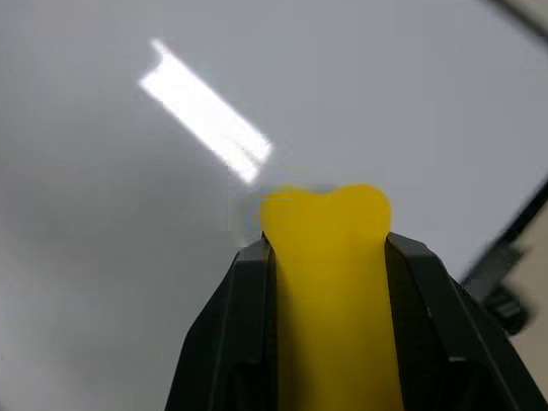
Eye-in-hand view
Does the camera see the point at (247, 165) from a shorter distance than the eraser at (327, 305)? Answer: No.
